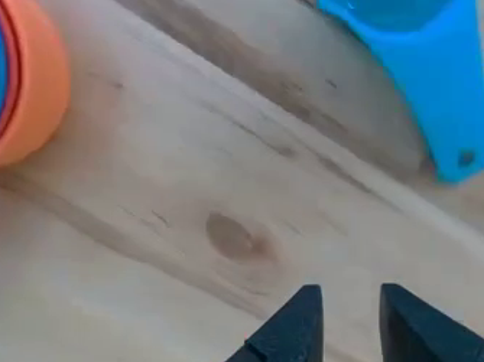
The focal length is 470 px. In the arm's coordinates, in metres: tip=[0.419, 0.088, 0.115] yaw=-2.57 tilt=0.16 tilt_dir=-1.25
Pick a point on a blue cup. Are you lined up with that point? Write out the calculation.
Blue cup: pixel (412, 35)
Going straight down, the gripper lands at: (323, 212)
Error right in the picture ≈ 0.035 m
Error up in the picture ≈ 0.078 m
Picture right, in the arm's axes = (cos(yaw), sin(yaw)) = (cos(-2.57), sin(-2.57)) = (-0.841, -0.541)
Picture up, in the arm's axes = (-sin(yaw), cos(yaw)) = (0.541, -0.841)
Move = error right × picture right + error up × picture up = 0.035 × (-0.841, -0.541) + 0.078 × (0.541, -0.841) = (0.013, -0.085) m
Target = tip + move = (0.419, 0.088) + (0.013, -0.085) = (0.432, 0.003) m
Distance to move = √(0.013² + (-0.085)²) = 0.086 m
Lined up (within 0.02 m)? 0.086 ≥ 0.02, so no
